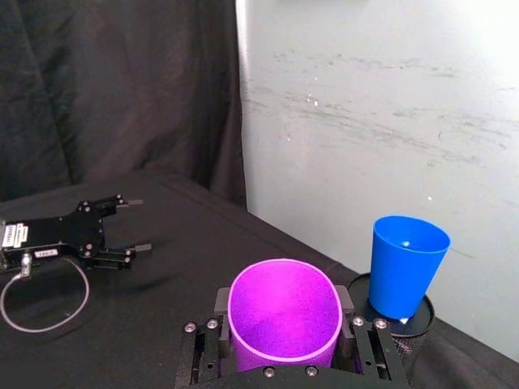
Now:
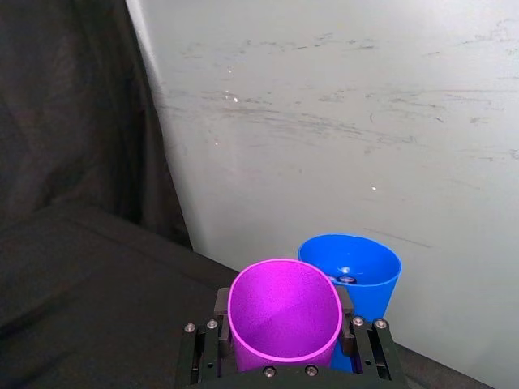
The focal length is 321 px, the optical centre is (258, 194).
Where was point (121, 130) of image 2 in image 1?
[209, 114]
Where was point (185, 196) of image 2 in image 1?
[248, 182]
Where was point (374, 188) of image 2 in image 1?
[430, 198]
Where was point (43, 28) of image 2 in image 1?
[170, 23]
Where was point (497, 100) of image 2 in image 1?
out of view
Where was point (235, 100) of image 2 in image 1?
[315, 103]
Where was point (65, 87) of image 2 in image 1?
[175, 72]
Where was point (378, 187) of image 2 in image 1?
[434, 198]
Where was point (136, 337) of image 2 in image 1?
[226, 274]
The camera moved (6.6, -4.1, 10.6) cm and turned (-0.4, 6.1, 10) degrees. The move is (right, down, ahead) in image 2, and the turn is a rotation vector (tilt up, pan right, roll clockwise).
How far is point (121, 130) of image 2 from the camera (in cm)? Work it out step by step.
Same point in image 1: (209, 114)
Lens distortion: small
With the camera's turn undone = (209, 114) rotated by (0.4, -6.1, -10) degrees = (160, 123)
Shift in x = 160 - 121 = 39 px
Pixels from centre = 160 - 258 = -98 px
Depth = (focal length × move right - pixels from centre × move ahead) / shift = (321 × 6.6 - (-98) × 10.6) / 39 = (2118.6 - (-1038.8)) / 39 = 3157.4 / 39 = 81.0 cm
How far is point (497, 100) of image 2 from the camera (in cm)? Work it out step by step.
Same point in image 1: out of view, so can't triangulate
Estimated depth ≈ 41.1 cm
